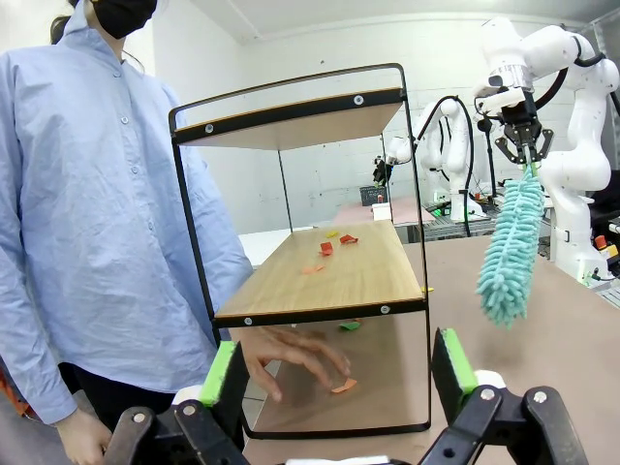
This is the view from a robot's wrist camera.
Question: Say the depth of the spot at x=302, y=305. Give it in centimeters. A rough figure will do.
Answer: 33 cm.

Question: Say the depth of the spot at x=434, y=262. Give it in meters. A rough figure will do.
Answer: 0.87 m.

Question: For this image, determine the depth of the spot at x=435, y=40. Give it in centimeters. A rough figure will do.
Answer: 309 cm.

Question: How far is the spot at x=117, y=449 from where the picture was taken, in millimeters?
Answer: 75 mm.

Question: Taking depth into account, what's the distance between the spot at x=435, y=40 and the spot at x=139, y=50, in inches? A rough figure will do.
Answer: 114 in.

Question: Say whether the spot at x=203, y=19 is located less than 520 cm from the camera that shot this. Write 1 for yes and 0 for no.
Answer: 1

